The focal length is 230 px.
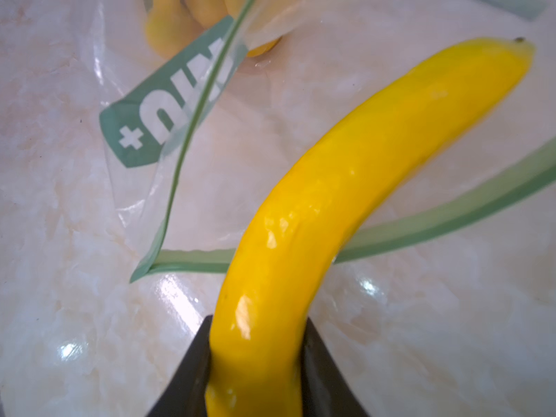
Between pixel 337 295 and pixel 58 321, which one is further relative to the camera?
pixel 58 321

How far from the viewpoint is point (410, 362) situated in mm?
121

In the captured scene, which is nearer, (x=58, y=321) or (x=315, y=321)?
(x=315, y=321)

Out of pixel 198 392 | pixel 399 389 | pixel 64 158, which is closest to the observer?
pixel 198 392

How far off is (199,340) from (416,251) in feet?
0.387

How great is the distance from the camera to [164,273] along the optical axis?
0.154 metres

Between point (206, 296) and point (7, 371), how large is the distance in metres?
0.153

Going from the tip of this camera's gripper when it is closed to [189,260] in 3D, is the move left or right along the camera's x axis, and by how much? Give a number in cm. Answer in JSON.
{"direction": "left", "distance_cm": 5.4}

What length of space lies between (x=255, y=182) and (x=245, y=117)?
0.172ft

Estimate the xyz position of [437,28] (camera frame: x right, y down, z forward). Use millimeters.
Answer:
(114, -121, 172)

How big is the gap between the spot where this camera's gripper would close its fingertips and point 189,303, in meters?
0.071

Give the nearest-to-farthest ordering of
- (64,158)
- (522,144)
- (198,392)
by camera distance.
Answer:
(198,392)
(522,144)
(64,158)

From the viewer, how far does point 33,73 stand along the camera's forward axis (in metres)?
0.248

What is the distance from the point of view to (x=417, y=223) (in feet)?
0.452

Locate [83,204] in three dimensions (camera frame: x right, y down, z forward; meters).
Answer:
(-0.161, -0.003, 0.182)

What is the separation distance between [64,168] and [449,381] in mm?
304

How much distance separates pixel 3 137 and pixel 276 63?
29.4 centimetres

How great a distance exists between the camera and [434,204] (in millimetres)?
139

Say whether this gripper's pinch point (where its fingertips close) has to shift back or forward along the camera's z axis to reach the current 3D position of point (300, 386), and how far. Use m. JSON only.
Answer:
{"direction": "back", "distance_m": 0.018}

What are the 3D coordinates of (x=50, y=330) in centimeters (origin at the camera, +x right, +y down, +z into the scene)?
(-16.0, 8.0, 15.6)

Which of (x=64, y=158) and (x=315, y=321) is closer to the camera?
(x=315, y=321)

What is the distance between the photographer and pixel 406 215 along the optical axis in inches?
5.51

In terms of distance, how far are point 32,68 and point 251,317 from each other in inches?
15.13

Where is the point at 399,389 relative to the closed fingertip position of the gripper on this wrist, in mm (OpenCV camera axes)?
(64, 33, 22)

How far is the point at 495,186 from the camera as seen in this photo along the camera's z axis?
0.448ft

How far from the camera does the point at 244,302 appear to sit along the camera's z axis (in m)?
0.071

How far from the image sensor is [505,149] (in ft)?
0.464
